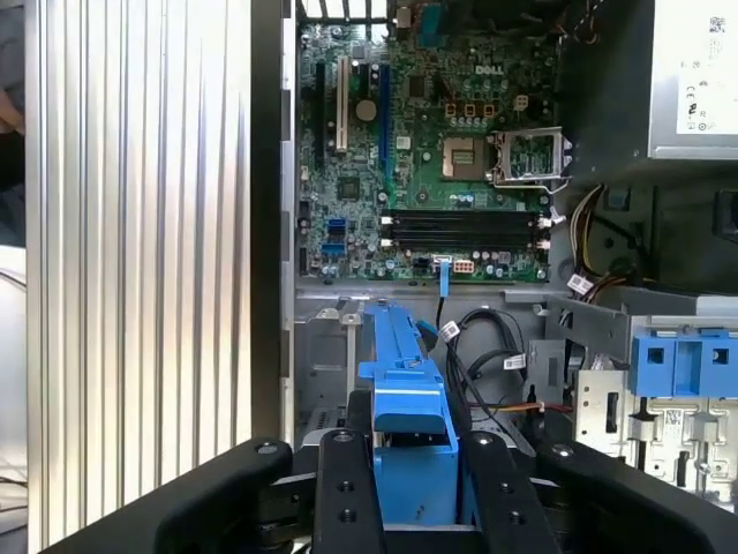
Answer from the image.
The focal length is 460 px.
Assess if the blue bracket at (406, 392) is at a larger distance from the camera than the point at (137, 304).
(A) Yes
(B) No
B
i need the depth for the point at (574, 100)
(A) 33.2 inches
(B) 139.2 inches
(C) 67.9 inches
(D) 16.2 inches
D
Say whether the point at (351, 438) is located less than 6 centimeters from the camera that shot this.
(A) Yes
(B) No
B
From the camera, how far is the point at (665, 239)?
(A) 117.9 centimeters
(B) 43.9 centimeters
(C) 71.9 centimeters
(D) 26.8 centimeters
B
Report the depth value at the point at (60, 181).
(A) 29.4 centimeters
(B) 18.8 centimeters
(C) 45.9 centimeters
C
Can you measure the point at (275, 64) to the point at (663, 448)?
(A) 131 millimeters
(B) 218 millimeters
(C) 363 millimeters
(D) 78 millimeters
C
